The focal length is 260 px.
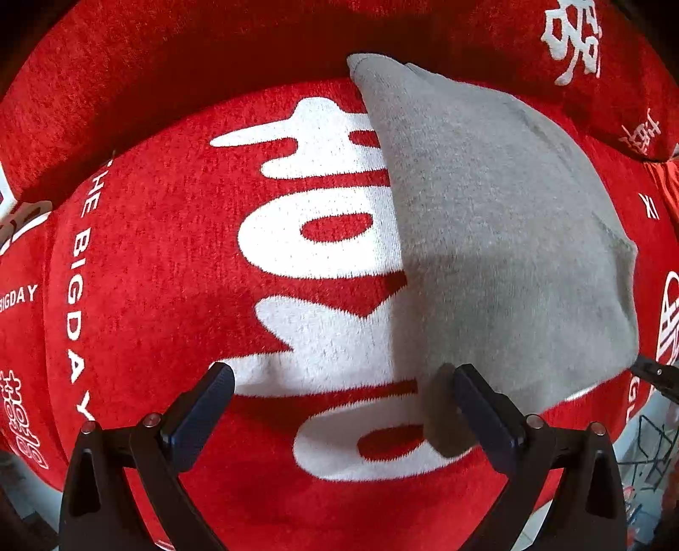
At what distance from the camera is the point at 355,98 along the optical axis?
0.654 ft

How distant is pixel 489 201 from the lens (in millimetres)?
140

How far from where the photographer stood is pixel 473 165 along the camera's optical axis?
0.14 meters

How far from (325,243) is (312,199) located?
0.111 ft

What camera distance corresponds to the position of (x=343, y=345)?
0.15 m

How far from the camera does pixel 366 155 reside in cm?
18.0

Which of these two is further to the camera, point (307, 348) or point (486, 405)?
point (307, 348)

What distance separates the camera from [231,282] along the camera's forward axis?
0.521 feet

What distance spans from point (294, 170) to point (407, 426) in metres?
0.19

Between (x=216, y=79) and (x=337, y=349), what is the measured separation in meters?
0.26

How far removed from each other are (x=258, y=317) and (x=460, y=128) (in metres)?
0.19

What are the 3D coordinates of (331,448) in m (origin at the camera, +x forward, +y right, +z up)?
(0.138, -0.006, -0.097)

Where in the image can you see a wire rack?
(654,441)

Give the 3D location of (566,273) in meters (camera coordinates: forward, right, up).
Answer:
(0.133, 0.158, 0.010)

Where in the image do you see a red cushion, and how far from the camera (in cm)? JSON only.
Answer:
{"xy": [170, 254], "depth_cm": 16.3}

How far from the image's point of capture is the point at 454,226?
0.14 meters

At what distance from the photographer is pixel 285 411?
142 mm

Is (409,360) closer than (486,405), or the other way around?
(486,405)

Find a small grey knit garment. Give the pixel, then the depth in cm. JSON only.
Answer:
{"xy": [501, 237], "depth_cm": 13.6}
